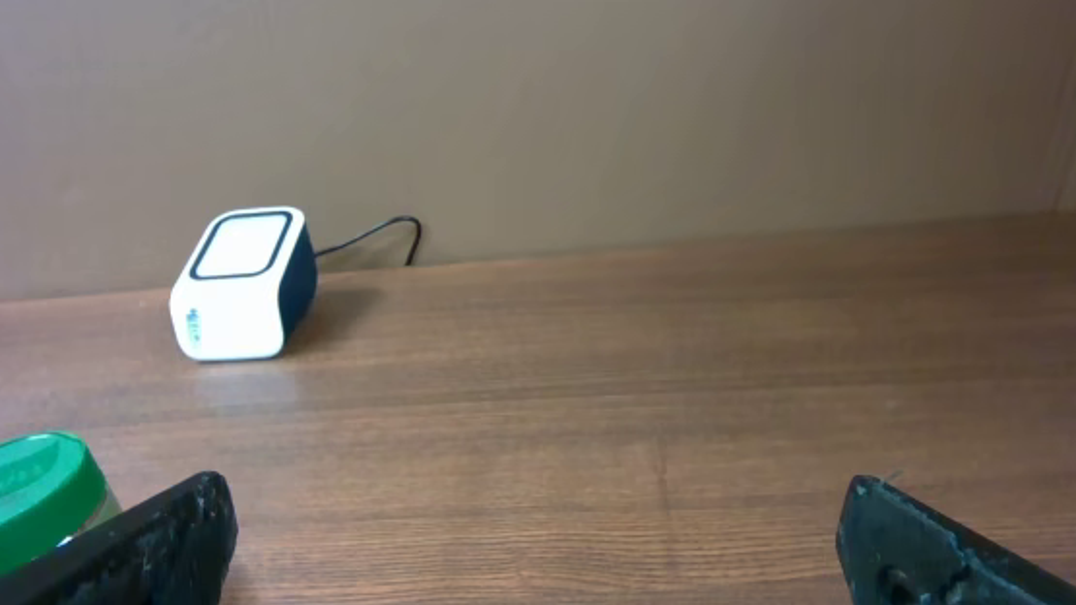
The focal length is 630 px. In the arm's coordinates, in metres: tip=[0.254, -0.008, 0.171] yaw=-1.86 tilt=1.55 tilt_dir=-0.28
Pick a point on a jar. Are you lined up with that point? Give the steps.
Jar: pixel (24, 497)
Where the gripper would land if lowered vertically: below the picture
Gap right in the picture ≈ -0.219 m
Gap up in the picture ≈ 0.116 m
Picture right, in the arm's axes = (cos(yaw), sin(yaw)) = (cos(-1.86), sin(-1.86)) = (-0.285, -0.958)
Picture up, in the arm's axes = (-sin(yaw), cos(yaw)) = (0.958, -0.285)
Move = gap right × picture right + gap up × picture up = -0.219 × (-0.285, -0.958) + 0.116 × (0.958, -0.285) = (0.174, 0.177) m
Target = tip + move = (0.254, -0.008) + (0.174, 0.177) = (0.428, 0.169) m
Distance to move = √(0.174² + 0.177²) = 0.248 m
Lined up (within 0.02 m)? 0.248 ≥ 0.02, so no
